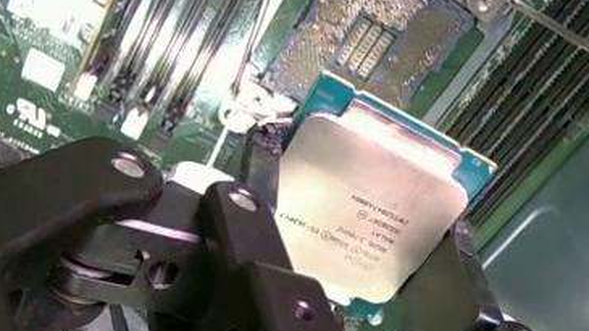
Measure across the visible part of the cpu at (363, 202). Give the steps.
Physical span ≈ 4.3 cm
Edges: (279, 155), (435, 243)
Span in pixels = √((435 - 279)² + (243 - 155)²) = 179 px
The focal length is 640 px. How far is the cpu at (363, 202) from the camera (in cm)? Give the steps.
Depth = focal length · physical span / span in pixels = 640 · 4.3 / 179 = 15.4 cm
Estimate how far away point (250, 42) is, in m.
0.22
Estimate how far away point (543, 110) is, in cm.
23.3
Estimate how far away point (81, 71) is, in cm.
22.0
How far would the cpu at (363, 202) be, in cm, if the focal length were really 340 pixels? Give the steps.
Depth = focal length · physical span / span in pixels = 340 · 4.3 / 179 = 8.2 cm
